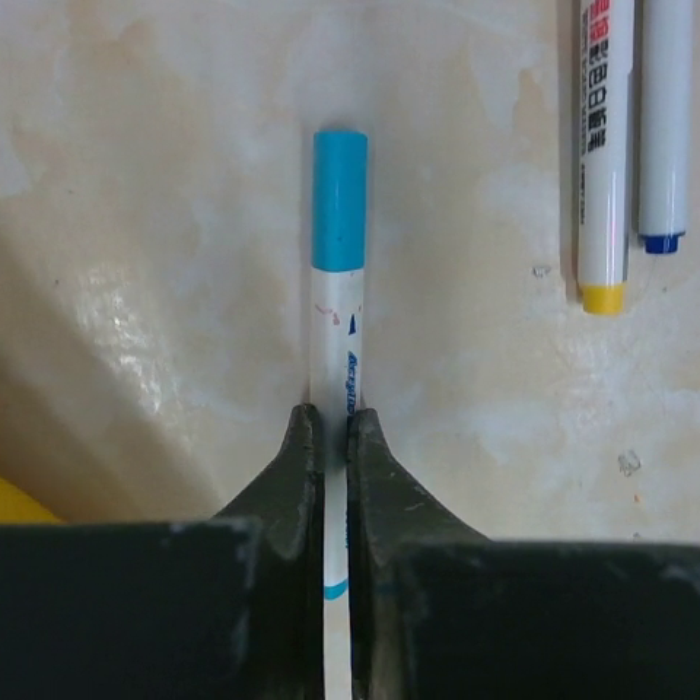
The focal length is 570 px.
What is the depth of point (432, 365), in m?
0.15
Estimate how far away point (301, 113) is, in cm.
13.0
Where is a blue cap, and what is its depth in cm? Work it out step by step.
Pixel: (339, 196)
Endpoints: (338, 272), (341, 130)
Apparent size = √((341 - 338)² + (272 - 130)²) = 142 px
Real size ≈ 3.0 cm
Distance from the camera = focal length × real size / apparent size = 570 × 3.0 / 142 = 12.0 cm
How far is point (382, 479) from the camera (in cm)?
9.7
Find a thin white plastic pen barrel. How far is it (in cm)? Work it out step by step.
Pixel: (670, 161)
Endpoints: (640, 126), (689, 127)
Apparent size = √((689 - 640)² + (127 - 126)²) = 49 px
Real size ≈ 1.0 cm
Distance from the camera = focal length × real size / apparent size = 570 × 1.0 / 49 = 11.6 cm
